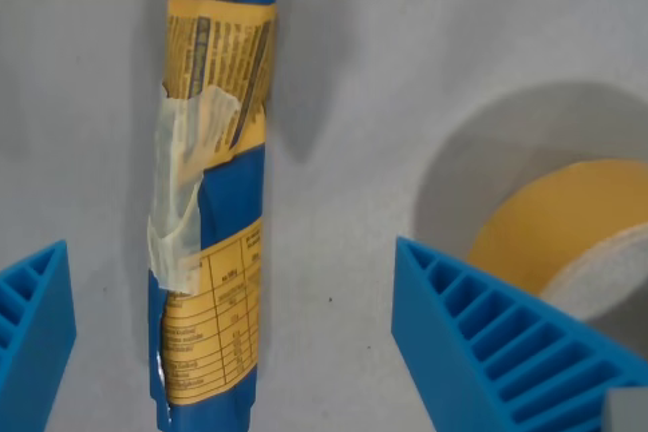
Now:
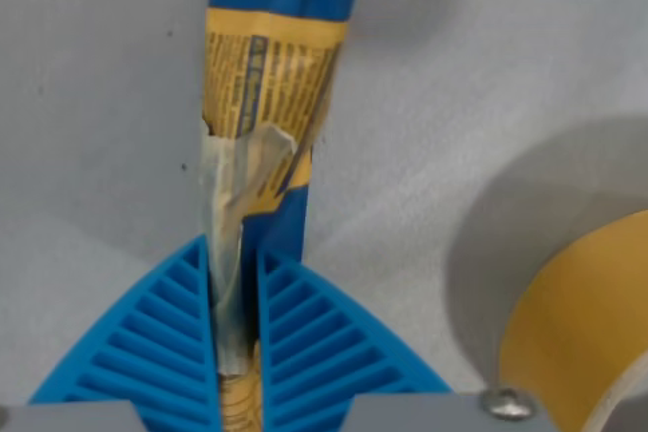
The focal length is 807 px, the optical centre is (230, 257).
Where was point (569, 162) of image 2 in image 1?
[515, 121]
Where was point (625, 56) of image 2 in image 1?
[560, 32]
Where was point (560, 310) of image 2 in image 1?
[506, 244]
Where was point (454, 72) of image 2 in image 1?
[419, 45]
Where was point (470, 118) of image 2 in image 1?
[433, 84]
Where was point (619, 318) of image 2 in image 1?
[550, 244]
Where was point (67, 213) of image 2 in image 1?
[96, 164]
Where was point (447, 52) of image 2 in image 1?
[413, 28]
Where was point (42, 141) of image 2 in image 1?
[76, 102]
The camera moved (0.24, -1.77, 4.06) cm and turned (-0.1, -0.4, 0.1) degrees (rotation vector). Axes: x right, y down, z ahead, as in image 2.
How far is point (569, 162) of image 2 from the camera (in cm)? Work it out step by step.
Match in image 1: (515, 121)
Lens distortion: small
Corrected for the turn = (515, 121) rotated by (0.1, 0.4, -0.1) degrees = (521, 119)
Parallax in x = 521 - 569 = -48 px
Pixels from centre = 521 - 230 = 291 px
Depth = (focal length × move right - pixels from centre × move ahead) / parallax = (807 × 0.24 - 291 × 4.06) / (-48) = (193.68 - 1181.46) / (-48) = -987.78 / (-48) = 20.6 cm
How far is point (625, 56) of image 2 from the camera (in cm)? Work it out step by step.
Match in image 1: (560, 32)
Lens distortion: small
Corrected for the turn = (560, 32) rotated by (0.1, 0.4, -0.1) degrees = (566, 29)
Parallax in x = 566 - 625 = -59 px
Pixels from centre = 566 - 230 = 336 px
Depth = (focal length × move right - pixels from centre × move ahead) / parallax = (807 × 0.24 - 336 × 4.06) / (-59) = (193.68 - 1364.16) / (-59) = -1170.48 / (-59) = 19.8 cm
